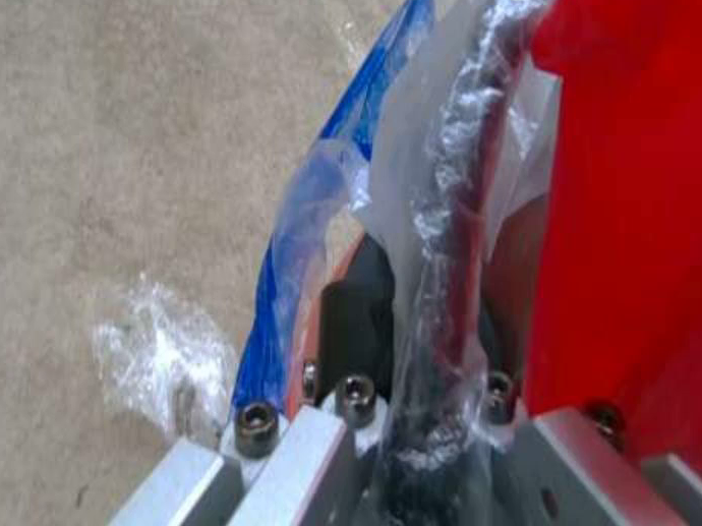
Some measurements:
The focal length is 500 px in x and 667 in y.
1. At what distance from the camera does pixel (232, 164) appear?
585 millimeters
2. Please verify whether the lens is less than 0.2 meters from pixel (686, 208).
Yes
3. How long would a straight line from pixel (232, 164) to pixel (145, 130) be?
98 millimeters
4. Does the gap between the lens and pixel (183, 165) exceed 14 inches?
Yes
